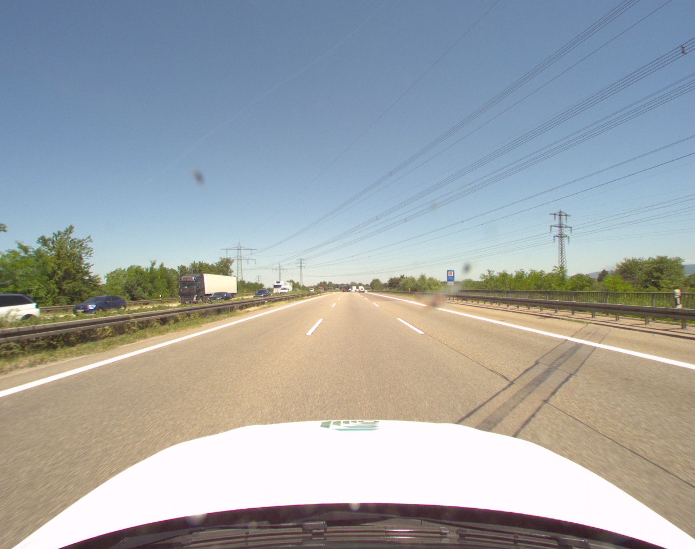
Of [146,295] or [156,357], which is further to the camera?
[146,295]

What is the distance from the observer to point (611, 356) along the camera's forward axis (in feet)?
24.3

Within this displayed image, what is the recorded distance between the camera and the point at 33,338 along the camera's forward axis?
8.89 metres

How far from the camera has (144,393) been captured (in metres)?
5.34

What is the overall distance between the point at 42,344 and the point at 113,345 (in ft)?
5.10

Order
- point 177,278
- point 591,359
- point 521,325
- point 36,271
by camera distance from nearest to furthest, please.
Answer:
point 591,359 → point 521,325 → point 36,271 → point 177,278

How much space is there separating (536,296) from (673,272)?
47.7m

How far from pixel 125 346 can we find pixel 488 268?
3683 centimetres

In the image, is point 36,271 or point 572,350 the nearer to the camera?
point 572,350

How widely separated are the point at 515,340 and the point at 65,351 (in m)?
11.6

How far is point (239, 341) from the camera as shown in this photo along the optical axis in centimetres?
1040

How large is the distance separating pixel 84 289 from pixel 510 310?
42.8 m

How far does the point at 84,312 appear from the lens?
1096 cm

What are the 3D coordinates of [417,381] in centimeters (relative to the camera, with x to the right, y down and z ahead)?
(112, 167, 570)

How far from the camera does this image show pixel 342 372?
20.7 ft

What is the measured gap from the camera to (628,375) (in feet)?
19.3

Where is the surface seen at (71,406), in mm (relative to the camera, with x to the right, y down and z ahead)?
(-3636, 1710, 4708)

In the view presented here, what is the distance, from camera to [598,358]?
722 centimetres

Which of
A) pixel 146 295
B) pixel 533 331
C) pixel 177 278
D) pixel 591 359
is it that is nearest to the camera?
pixel 591 359

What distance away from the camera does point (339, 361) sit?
24.2ft

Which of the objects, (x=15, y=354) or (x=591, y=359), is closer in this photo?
(x=591, y=359)

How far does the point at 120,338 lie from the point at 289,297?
1352 inches

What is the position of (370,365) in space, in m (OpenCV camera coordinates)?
(0.45, 1.75, 7.02)
